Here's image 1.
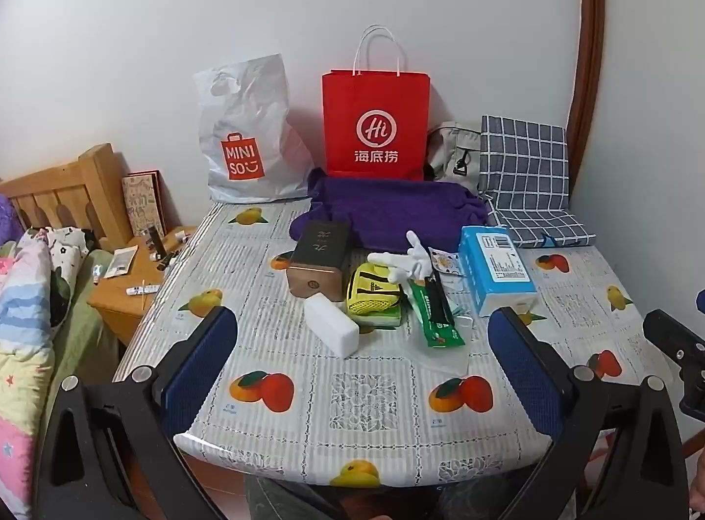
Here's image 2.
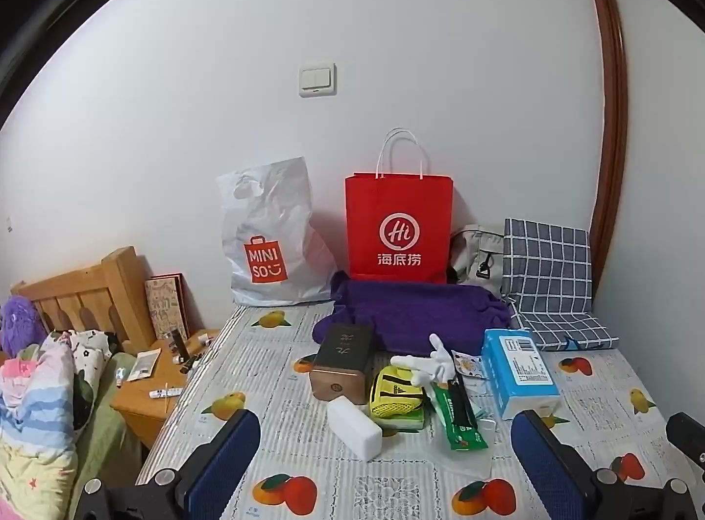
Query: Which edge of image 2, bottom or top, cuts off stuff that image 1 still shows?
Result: bottom
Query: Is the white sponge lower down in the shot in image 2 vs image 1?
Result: yes
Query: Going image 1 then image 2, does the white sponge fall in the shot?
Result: yes
